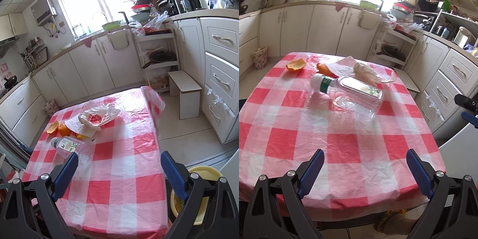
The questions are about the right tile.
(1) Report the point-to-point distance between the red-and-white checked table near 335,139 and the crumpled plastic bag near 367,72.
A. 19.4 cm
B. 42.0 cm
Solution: A
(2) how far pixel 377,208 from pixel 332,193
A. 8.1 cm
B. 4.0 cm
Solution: A
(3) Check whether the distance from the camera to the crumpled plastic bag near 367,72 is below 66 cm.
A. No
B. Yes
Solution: B
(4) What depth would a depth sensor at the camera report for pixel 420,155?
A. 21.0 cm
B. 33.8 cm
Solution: A
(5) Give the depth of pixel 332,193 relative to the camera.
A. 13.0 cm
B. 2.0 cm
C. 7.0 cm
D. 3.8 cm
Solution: A
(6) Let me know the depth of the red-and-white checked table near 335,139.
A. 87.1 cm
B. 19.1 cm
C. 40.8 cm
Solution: B
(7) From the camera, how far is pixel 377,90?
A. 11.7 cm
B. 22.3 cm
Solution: B
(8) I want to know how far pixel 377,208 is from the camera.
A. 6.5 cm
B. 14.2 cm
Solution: B
